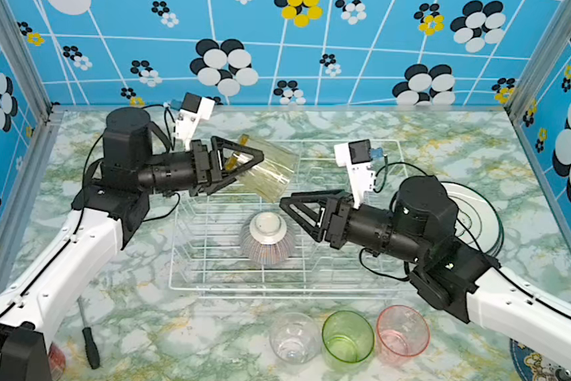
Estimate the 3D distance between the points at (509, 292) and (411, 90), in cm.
76.1
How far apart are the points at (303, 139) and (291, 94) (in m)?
0.137
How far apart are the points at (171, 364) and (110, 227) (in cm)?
38.5
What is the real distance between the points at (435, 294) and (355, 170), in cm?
18.6
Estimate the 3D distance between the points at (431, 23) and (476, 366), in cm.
69.2
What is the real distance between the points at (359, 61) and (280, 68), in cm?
18.9
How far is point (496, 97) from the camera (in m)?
1.235
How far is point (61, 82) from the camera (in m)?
1.211
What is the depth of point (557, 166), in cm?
111.3
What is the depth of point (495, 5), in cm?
104.3
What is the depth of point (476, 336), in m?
0.872
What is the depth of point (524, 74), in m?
1.176
